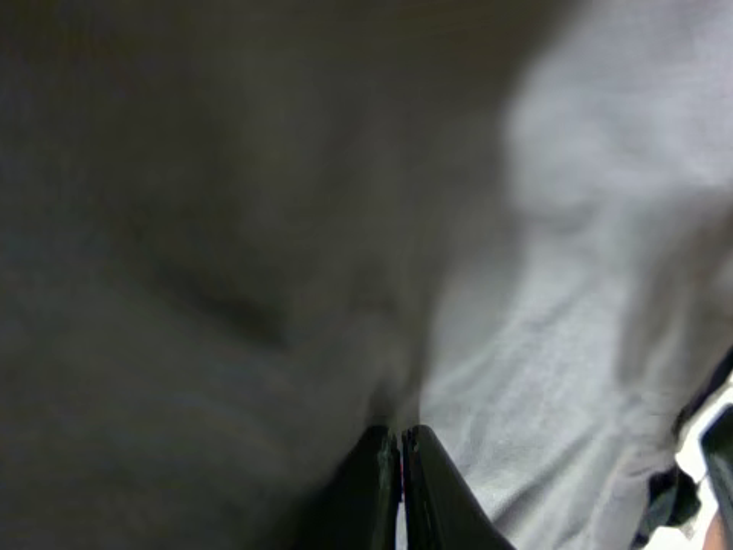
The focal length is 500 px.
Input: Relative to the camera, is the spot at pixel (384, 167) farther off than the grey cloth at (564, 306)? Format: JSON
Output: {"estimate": false}
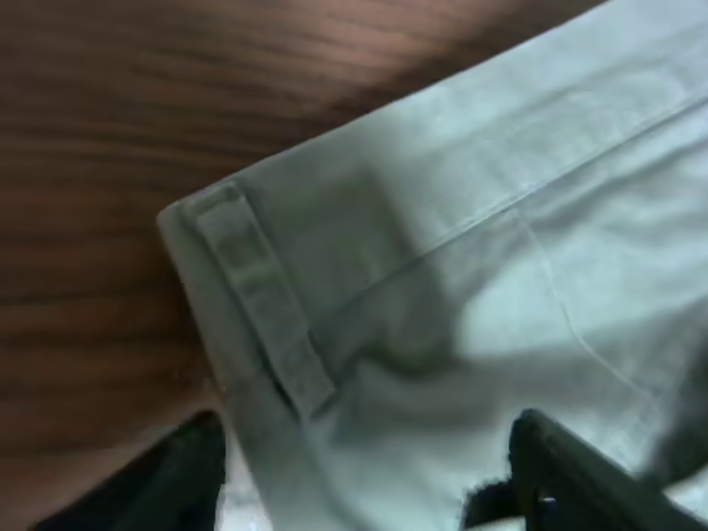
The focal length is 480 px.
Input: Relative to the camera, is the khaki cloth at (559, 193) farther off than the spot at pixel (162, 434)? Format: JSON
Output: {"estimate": true}
